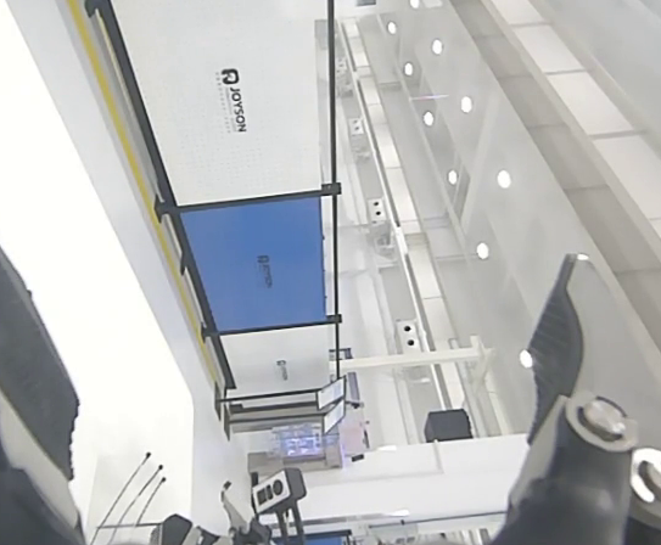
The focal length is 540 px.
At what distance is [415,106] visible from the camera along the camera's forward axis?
5694 mm

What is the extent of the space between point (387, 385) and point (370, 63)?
3.41m

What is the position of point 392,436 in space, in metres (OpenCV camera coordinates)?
(0.442, 1.233, 4.585)

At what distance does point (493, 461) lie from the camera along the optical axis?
3285 millimetres

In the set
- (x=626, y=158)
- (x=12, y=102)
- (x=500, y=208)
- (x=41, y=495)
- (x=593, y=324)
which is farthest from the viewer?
(x=500, y=208)

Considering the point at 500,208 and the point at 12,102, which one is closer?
the point at 12,102

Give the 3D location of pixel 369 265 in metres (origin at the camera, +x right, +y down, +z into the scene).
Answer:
(0.316, -0.108, 5.009)

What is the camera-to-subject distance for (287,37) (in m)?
1.43

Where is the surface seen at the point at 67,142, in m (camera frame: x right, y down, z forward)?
(-0.259, -0.128, 0.490)

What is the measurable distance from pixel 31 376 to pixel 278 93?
63.17 inches

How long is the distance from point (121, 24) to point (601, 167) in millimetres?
3300

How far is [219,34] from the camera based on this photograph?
140.7cm

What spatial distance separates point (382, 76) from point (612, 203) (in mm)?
2891

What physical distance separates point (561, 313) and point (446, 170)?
563.9 centimetres

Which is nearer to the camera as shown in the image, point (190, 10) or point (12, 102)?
point (12, 102)

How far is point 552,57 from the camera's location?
164.18 inches

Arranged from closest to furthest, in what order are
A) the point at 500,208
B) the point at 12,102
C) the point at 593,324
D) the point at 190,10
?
the point at 593,324 → the point at 12,102 → the point at 190,10 → the point at 500,208

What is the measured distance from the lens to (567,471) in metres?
0.08

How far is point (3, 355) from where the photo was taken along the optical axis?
8.7cm

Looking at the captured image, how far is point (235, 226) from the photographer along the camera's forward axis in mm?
2143

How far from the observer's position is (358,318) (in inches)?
190.70

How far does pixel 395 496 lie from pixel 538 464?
130.87 inches
